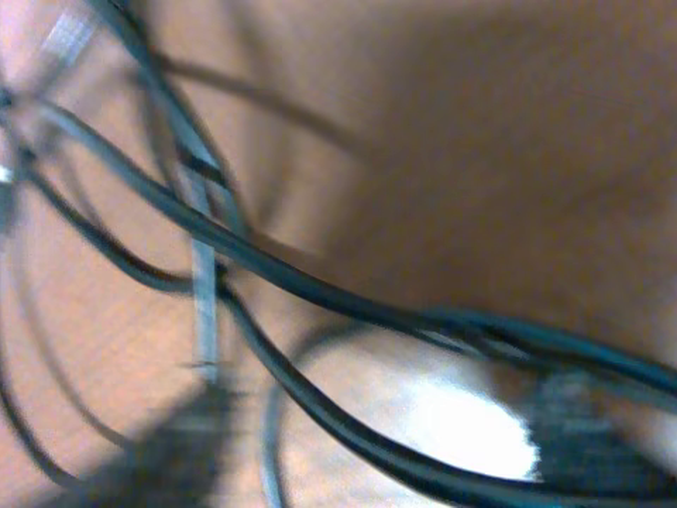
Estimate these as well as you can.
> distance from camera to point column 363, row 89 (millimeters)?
Maybe 114 mm.
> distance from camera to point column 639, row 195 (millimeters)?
Maybe 88 mm.
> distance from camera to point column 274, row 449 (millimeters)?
Maybe 142 mm.
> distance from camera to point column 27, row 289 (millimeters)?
Maybe 193 mm.
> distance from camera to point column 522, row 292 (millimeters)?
Maybe 101 mm.
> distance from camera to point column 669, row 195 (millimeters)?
Maybe 86 mm.
